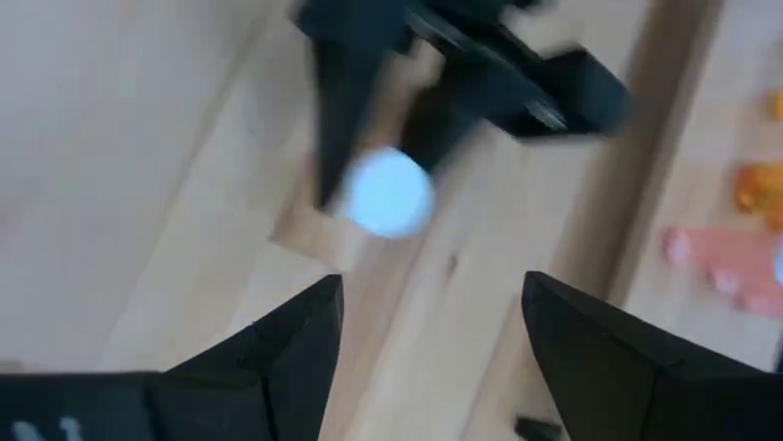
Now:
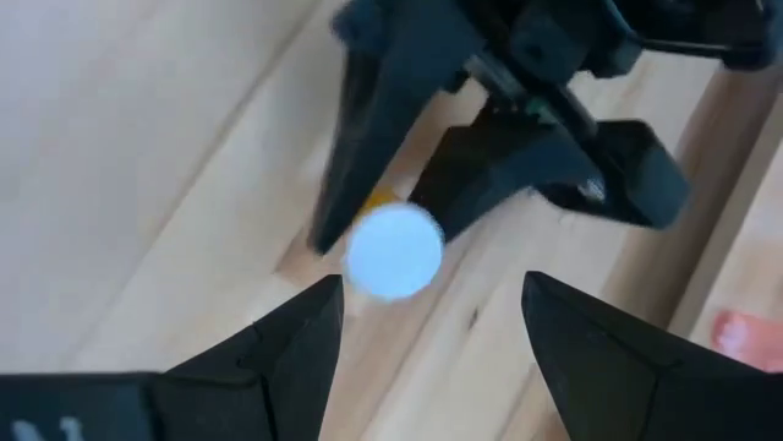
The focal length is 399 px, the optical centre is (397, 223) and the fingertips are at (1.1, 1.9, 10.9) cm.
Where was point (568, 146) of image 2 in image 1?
[515, 78]
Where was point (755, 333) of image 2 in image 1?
[699, 244]
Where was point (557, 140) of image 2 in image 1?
[505, 74]
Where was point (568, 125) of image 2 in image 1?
[511, 60]
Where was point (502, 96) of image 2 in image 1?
[450, 46]
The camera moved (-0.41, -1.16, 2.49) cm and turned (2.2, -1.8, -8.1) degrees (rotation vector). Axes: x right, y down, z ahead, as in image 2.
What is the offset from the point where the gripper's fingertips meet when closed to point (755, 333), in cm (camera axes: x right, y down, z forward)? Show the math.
Same point in image 1: (699, 244)
Lens distortion: small
Without the rotation = (699, 244) rotated by (-2.2, 1.8, 8.1) degrees = (713, 305)
Parallax in x = 713 − 755 = -42 px
Pixels from centre = 713 − 397 = 316 px
Depth = (focal length × move right − pixels from centre × move ahead) ÷ parallax = (399 × (-0.41) − 316 × 2.49) ÷ (-42) = (-163.59 − 786.84) ÷ (-42) = -950.43 ÷ (-42) = 22.6 cm
Right of the camera ≈ 20.5 cm
Down from the camera ≈ 6.3 cm
From the fingertips = (right, down, depth) − fingertips = (20.5, 6.3, 22.6) − (1.1, 1.9, 10.9) = (19.4, 4.4, 11.7) cm
Would the fingertips close on that exact spot? no
